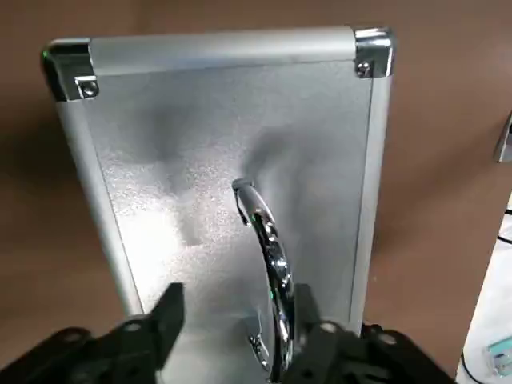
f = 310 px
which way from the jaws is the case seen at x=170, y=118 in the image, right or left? Left.
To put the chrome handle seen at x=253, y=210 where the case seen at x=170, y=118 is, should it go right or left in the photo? Left.
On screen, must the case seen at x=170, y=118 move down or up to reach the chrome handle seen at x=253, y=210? Down.
